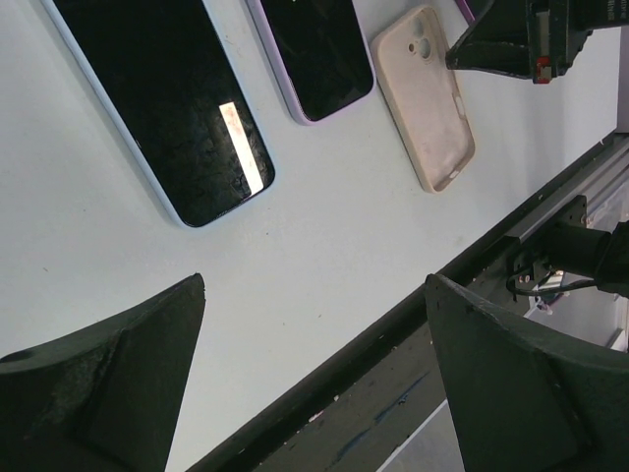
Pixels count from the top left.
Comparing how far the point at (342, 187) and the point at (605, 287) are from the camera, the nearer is the point at (342, 187).
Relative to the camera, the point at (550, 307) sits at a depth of 571 mm.
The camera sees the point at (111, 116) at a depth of 201 mm.
